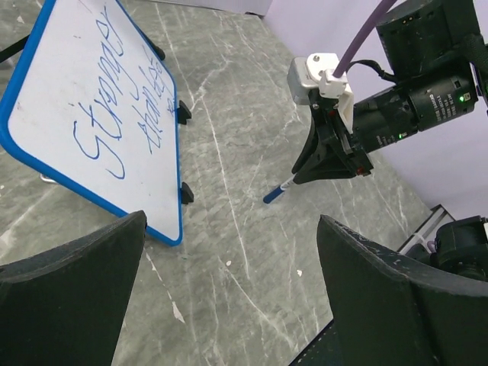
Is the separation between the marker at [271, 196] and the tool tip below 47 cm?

yes

